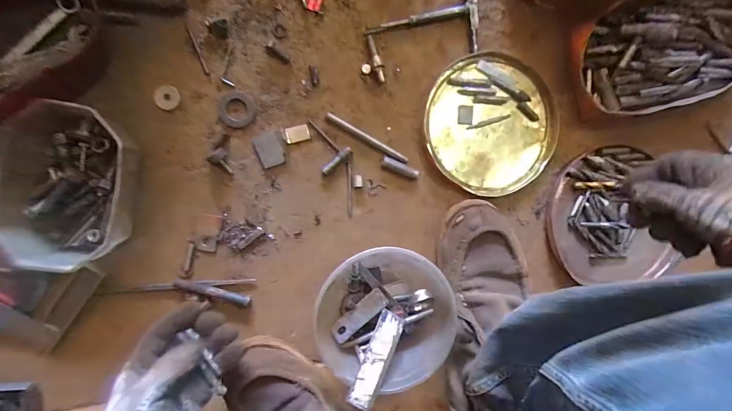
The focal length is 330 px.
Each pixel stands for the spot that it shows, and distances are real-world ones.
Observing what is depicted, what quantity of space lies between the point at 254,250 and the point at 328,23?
1.004 ft

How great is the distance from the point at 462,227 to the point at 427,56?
228mm

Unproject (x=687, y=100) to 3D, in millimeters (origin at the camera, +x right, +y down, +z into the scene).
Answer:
(439, -144, 456)

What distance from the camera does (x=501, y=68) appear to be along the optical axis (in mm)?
442

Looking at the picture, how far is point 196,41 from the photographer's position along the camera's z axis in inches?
15.55

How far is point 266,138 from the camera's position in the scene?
42.7 cm

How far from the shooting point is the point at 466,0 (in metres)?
0.416

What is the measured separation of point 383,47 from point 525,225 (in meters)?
0.316

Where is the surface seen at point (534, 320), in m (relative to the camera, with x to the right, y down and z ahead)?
(0.138, 0.095, 0.273)

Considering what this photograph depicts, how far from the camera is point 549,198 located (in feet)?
1.529

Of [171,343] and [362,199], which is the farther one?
[362,199]

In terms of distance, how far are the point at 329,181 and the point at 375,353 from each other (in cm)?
22.3

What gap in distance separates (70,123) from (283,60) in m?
0.254

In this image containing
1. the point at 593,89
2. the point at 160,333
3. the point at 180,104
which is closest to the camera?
the point at 160,333

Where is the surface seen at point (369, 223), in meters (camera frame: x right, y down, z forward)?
(0.005, 0.025, 0.457)

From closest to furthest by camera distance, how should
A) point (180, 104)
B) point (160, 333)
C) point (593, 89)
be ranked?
point (160, 333), point (180, 104), point (593, 89)

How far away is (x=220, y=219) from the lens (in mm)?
428

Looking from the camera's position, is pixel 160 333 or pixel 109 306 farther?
pixel 109 306

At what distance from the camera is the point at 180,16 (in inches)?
15.14

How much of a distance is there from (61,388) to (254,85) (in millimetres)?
547

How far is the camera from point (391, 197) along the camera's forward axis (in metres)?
0.455

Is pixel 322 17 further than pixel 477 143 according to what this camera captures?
No

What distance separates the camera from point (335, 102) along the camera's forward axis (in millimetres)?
437
